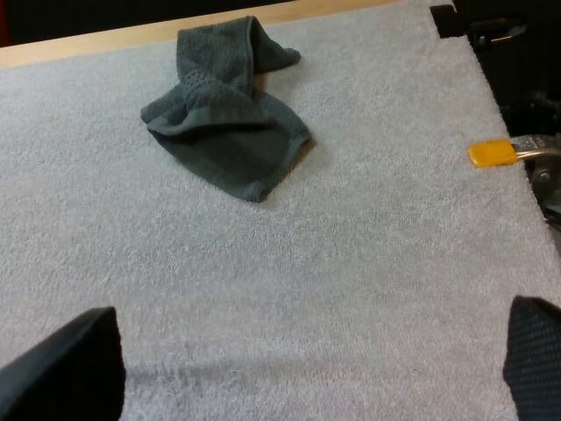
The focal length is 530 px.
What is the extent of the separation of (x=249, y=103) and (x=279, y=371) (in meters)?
0.259

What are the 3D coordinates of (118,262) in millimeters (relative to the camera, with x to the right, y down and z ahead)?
(-129, 34, 413)

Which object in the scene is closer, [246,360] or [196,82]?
[246,360]

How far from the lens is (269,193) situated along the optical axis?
0.433 m

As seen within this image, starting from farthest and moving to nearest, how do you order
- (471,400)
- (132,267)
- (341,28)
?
(341,28)
(132,267)
(471,400)

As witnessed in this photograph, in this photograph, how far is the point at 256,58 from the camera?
53.5cm

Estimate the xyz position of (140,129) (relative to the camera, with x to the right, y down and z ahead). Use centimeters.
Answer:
(-14.4, -8.8, 52.7)

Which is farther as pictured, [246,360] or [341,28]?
[341,28]

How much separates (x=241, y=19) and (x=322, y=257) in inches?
11.01

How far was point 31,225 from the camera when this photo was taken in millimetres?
464

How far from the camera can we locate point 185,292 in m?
0.381

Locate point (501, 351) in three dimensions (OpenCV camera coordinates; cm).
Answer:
(12.2, 7.5, 30.5)

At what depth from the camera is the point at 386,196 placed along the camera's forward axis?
40.7cm

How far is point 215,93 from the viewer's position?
1.595 feet

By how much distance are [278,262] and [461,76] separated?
0.840 ft

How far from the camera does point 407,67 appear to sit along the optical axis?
0.517m

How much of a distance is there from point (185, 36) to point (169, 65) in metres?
0.081

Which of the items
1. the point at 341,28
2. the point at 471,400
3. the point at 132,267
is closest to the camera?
the point at 471,400

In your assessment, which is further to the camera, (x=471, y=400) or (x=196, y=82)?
(x=196, y=82)

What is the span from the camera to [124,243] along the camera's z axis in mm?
427

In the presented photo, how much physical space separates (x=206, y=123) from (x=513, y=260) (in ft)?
0.881

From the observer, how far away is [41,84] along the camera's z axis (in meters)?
0.620

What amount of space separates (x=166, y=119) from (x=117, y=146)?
0.066 metres
